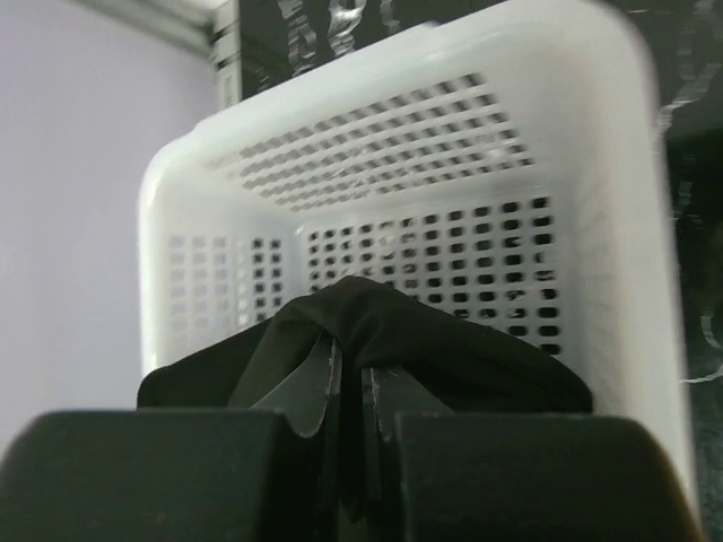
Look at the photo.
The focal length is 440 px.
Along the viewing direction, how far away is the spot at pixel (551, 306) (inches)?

9 in

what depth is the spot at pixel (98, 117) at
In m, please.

0.37 m

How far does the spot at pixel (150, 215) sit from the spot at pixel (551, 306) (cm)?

24 cm

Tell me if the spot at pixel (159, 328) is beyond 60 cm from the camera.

no

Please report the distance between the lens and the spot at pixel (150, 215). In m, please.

0.27 m

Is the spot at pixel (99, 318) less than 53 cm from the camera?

yes

